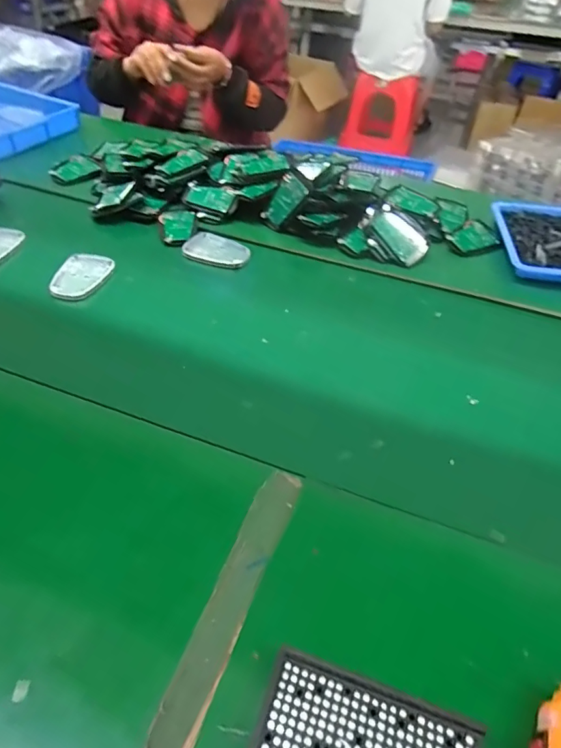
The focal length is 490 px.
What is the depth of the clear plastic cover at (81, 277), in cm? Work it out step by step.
Opposite edges: (99, 255), (59, 299)
Physical span ≈ 8.4 cm
Span in pixels = sqrt((99 - 59)^2 + (299 - 255)^2) = 59 px
Depth = focal length * physical span / span in pixels = 490 * 8.4 / 59 = 69.8 cm
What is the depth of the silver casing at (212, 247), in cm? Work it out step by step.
Opposite edges: (185, 241), (247, 262)
Physical span ≈ 10.3 cm
Span in pixels = sqrt((247 - 185)^2 + (262 - 241)^2) = 65 px
Depth = focal length * physical span / span in pixels = 490 * 10.3 / 65 = 77.6 cm
